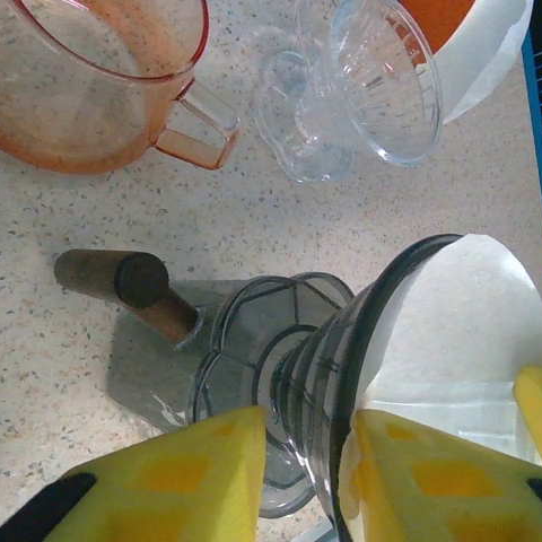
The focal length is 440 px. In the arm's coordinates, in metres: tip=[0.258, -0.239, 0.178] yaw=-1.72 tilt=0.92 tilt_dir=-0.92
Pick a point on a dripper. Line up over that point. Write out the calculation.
Dripper: pixel (321, 373)
Where the gripper would land: (309, 431)
Gap right in the image ≈ 0.011 m
Gap up in the image ≈ 0.011 m
Image right, in the arm's axes = (cos(yaw), sin(yaw)) = (cos(-1.72), sin(-1.72)) = (-0.149, -0.989)
Image up, in the arm's axes = (-sin(yaw), cos(yaw)) = (0.989, -0.149)
Move = gap right * image right + gap up * image up = 0.011 * (-0.149, -0.989) + 0.011 * (0.989, -0.149) = (0.009, -0.013) m
Target = tip + move = (0.258, -0.239) + (0.009, -0.013) = (0.267, -0.252) m
Distance to move = sqrt(0.009^2 + (-0.013)^2) = 0.016 m
Lined up already (within 0.02 m)? 0.016 < 0.02, so yes
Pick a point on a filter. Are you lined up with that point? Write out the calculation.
Filter: pixel (468, 322)
Where the gripper would land: (309, 431)
Gap right in the image ≈ 0.063 m
Gap up in the image ≈ 0.024 m
Image right, in the arm's axes = (cos(yaw), sin(yaw)) = (cos(-1.72), sin(-1.72)) = (-0.149, -0.989)
Image up, in the arm's axes = (-sin(yaw), cos(yaw)) = (0.989, -0.149)
Move = gap right * image right + gap up * image up = 0.063 * (-0.149, -0.989) + 0.024 * (0.989, -0.149) = (0.014, -0.066) m
Target = tip + move = (0.258, -0.239) + (0.014, -0.066) = (0.272, -0.305) m
Distance to move = sqrt(0.014^2 + (-0.066)^2) = 0.067 m
Lined up (within 0.02 m)? 0.067 >= 0.02, so no
